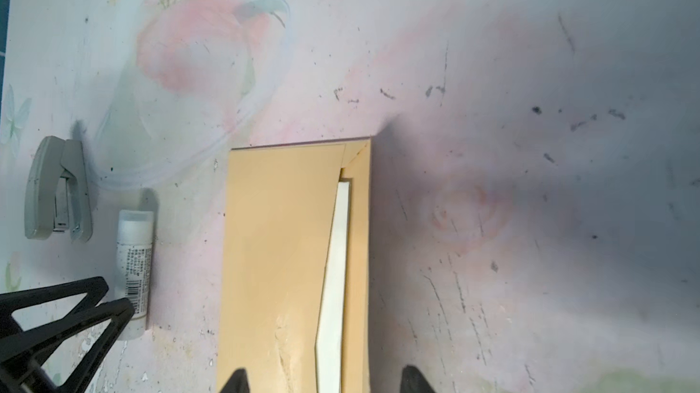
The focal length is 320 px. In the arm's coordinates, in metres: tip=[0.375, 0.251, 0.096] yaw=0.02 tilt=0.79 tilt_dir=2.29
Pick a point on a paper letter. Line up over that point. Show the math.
Paper letter: pixel (333, 322)
Spot straight below the gripper: (406, 322)
Error right in the image ≈ -0.042 m
Error up in the image ≈ -0.005 m
Image right, in the arm's axes = (cos(yaw), sin(yaw)) = (cos(0.02), sin(0.02)) = (1.000, 0.020)
Image up, in the arm's axes = (-sin(yaw), cos(yaw)) = (-0.020, 1.000)
Move = error right · image right + error up · image up = -0.042 · (1.000, 0.020) + (-0.005) · (-0.020, 1.000) = (-0.042, -0.006) m
New position = tip + move = (0.375, 0.251) + (-0.042, -0.006) = (0.333, 0.245) m
Distance to move = √((-0.042)² + (-0.006)²) = 0.042 m
Lined up to begin with (within 0.02 m)? 0.042 ≥ 0.02, so no
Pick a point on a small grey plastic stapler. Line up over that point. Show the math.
Small grey plastic stapler: pixel (57, 190)
Spot straight below the gripper: (406, 322)
Error right in the image ≈ -0.346 m
Error up in the image ≈ 0.084 m
Image right, in the arm's axes = (cos(yaw), sin(yaw)) = (cos(0.02), sin(0.02)) = (1.000, 0.020)
Image up, in the arm's axes = (-sin(yaw), cos(yaw)) = (-0.020, 1.000)
Move = error right · image right + error up · image up = -0.346 · (1.000, 0.020) + 0.084 · (-0.020, 1.000) = (-0.348, 0.077) m
New position = tip + move = (0.375, 0.251) + (-0.348, 0.077) = (0.027, 0.328) m
Distance to move = √((-0.348)² + 0.077²) = 0.356 m
Lined up to begin with (within 0.02 m)? 0.356 ≥ 0.02, so no
